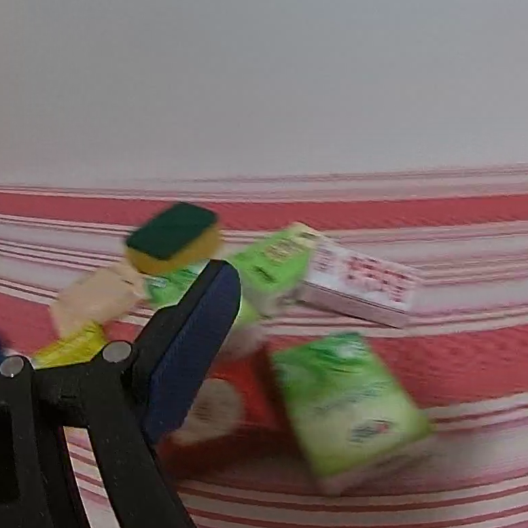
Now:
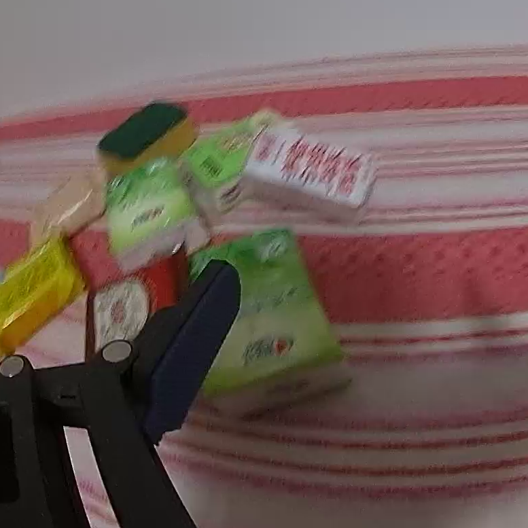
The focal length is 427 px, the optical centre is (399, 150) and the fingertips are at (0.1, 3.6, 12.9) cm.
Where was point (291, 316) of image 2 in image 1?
[384, 404]
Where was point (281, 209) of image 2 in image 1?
[333, 314]
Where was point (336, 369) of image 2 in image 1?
[424, 444]
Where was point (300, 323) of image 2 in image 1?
[394, 409]
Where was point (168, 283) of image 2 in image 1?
[252, 382]
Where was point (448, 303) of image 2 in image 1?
[492, 386]
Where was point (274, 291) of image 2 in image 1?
[362, 384]
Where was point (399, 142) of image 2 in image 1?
[429, 255]
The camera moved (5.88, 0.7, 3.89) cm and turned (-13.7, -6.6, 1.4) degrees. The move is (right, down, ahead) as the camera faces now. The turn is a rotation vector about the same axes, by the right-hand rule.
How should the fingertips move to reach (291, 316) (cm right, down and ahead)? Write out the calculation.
In image 1: (384, 404)
Lens distortion: significant, but it mostly cancels in the depth
With the camera's turn undone = (384, 404) rotated by (13.7, 6.6, -1.4) degrees = (437, 281)
Parallax in x = 437 - 291 = 146 px
Pixels from centre = 437 - 399 = 38 px
Depth = (focal length * move right - pixels from centre * move ahead) / parallax = (427 * 5.88 - 38 * 3.89) / 146 = (2510.76 - 147.82) / 146 = 2362.94 / 146 = 16.2 cm
Right of the camera ~ -4.4 cm
Down from the camera ~ 6.8 cm
Offset = (right, down, depth) - fingertips = (-4.4, 6.8, 16.2) - (0.1, 3.6, 12.9) = (-4.5, 3.2, 3.3) cm
Would closing now pinch that exact spot? no
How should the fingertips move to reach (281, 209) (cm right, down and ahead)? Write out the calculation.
In image 1: (333, 314)
Lens distortion: significant, but it mostly cancels in the depth
With the camera's turn undone = (333, 314) rotated by (13.7, 6.6, -1.4) degrees = (388, 204)
Parallax in x = 388 - 281 = 107 px
Pixels from centre = 388 - 399 = -11 px
Depth = (focal length * move right - pixels from centre * move ahead) / parallax = (427 * 5.88 - (-11) * 3.89) / 107 = (2510.76 - (-42.79)) / 107 = 2553.55 / 107 = 23.9 cm
Right of the camera ~ -6.8 cm
Down from the camera ~ 3.4 cm
Offset = (right, down, depth) - fingertips = (-6.8, 3.4, 23.9) - (0.1, 3.6, 12.9) = (-6.9, -0.2, 11.0) cm
Would closing now pinch that exact spot? no
